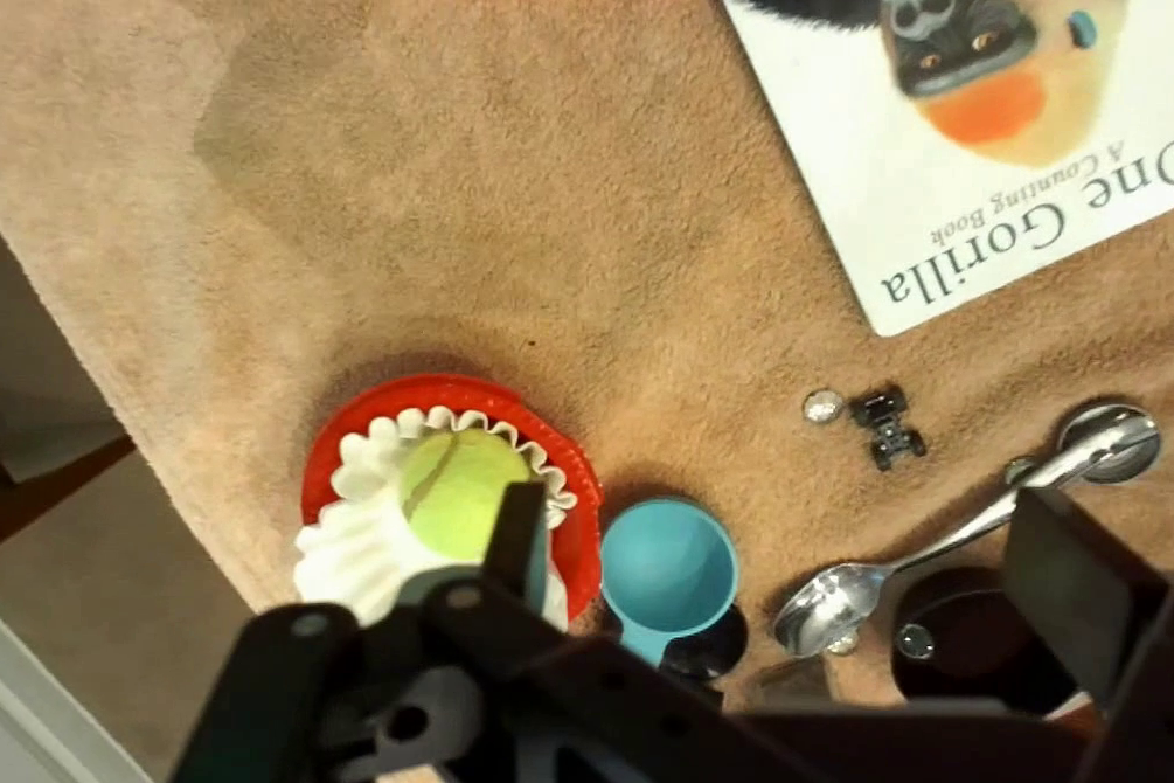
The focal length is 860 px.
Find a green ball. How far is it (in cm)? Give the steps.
Location: (462, 465)
Endpoints: (423, 543), (488, 434)
Apparent span = √((488 - 423)² + (543 - 434)²) = 127 px
Actual span ≈ 5.8 cm
Depth = focal length · actual span / apparent span = 860 · 5.8 / 127 = 39.3 cm
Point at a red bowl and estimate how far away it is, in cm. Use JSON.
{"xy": [431, 389], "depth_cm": 37.7}
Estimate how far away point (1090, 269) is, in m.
0.381
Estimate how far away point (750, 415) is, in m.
0.415
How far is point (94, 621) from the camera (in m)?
1.456
